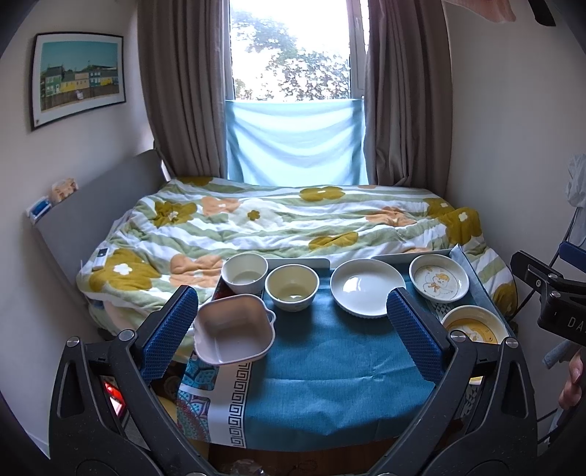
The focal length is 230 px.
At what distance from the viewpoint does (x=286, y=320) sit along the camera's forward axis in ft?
1.507

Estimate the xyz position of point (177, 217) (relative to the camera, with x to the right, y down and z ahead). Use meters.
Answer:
(-0.648, -0.050, 1.140)

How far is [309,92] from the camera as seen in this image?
4.958 feet

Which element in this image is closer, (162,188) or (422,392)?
(422,392)

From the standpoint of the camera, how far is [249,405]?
291 mm

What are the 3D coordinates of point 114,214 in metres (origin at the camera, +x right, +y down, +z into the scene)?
(-0.975, -0.064, 0.945)

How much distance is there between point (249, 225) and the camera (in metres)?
1.155

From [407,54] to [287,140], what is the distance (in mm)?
1154

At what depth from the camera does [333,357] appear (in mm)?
383

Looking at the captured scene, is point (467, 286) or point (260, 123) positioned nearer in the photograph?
point (467, 286)

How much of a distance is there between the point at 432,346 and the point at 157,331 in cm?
11.3

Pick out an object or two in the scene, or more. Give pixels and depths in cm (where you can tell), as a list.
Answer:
- yellow plate (474, 324): 36.5 cm
- plain white plate (366, 289): 51.7 cm
- square pink-white bowl (234, 330): 43.5 cm
- teal cloth (330, 359): 37.9 cm
- curtained window (293, 51)
- cream bowl (292, 287): 52.5 cm

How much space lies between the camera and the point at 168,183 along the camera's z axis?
4.487 ft

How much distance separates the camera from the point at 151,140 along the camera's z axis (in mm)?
1488

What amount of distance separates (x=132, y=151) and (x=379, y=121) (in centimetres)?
179.7

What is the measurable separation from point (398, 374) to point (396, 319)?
1.151 ft

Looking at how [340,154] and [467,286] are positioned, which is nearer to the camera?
[467,286]

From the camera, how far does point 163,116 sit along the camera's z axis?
1.387 meters
